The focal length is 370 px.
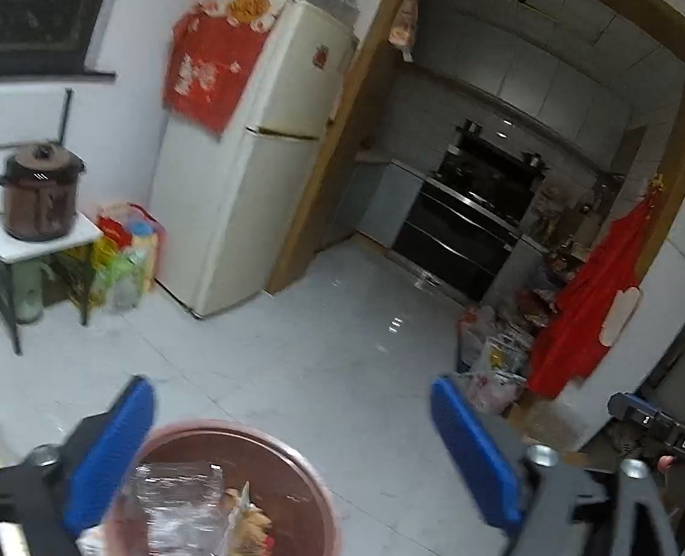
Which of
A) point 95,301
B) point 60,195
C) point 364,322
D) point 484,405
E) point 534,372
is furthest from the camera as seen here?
point 364,322

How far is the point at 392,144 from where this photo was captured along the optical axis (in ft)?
10.94

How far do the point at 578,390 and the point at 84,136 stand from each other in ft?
8.08

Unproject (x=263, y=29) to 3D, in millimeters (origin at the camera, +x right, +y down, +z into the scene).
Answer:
(-242, -861, 1049)

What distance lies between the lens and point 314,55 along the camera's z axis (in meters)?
1.18

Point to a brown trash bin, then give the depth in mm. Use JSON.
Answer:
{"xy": [303, 487], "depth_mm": 396}

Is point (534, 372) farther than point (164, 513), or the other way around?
point (534, 372)

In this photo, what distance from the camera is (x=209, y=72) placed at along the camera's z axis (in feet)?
3.86

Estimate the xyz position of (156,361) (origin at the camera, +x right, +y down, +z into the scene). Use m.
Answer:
(-0.696, 0.322, 1.255)

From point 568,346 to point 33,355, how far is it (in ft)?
7.05

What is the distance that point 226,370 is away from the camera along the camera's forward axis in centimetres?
139.7

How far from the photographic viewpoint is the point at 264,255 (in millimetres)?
1751

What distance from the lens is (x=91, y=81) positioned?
1.02 m

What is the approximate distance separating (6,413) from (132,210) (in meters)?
1.10

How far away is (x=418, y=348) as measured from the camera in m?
2.21

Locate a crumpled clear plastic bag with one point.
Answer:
(180, 520)

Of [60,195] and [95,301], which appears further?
[95,301]

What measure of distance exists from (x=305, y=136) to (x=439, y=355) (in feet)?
4.94

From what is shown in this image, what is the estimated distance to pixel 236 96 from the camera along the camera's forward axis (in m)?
1.16
